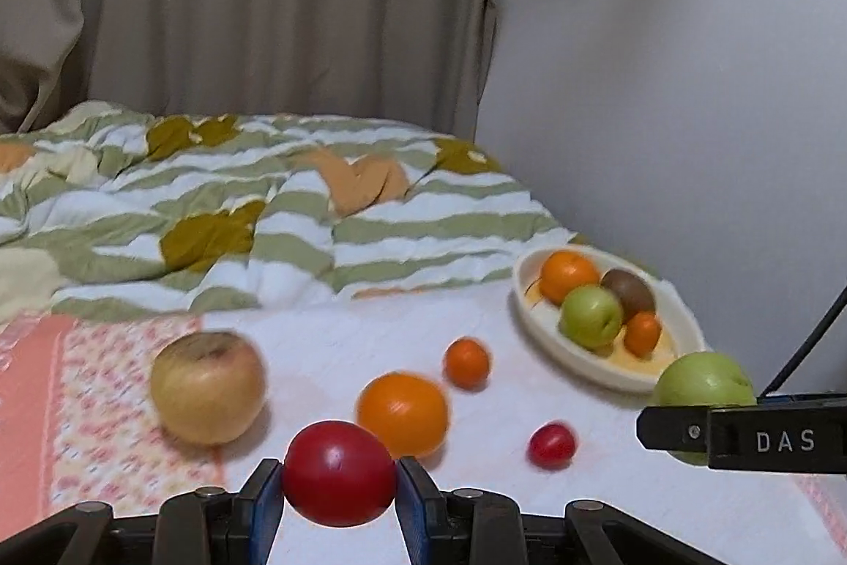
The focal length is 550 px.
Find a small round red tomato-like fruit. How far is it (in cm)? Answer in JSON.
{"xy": [340, 473], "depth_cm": 13.7}
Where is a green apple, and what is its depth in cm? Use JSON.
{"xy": [592, 311], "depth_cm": 42.4}
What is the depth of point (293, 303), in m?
0.73
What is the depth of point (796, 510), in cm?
33.1
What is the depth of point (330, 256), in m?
0.84
